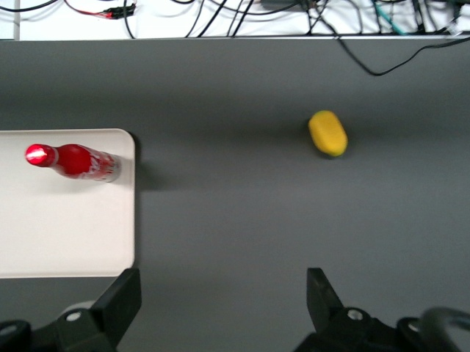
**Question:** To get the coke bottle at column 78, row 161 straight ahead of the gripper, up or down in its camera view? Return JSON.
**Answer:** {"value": "up"}

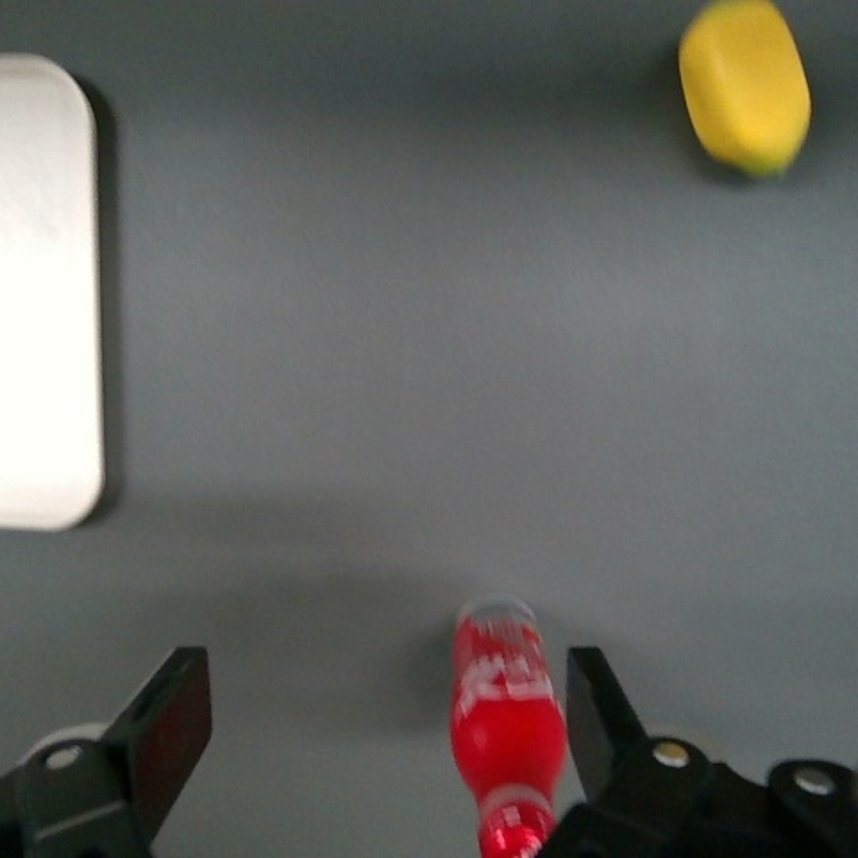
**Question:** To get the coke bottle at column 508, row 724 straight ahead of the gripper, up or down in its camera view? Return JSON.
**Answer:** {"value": "down"}

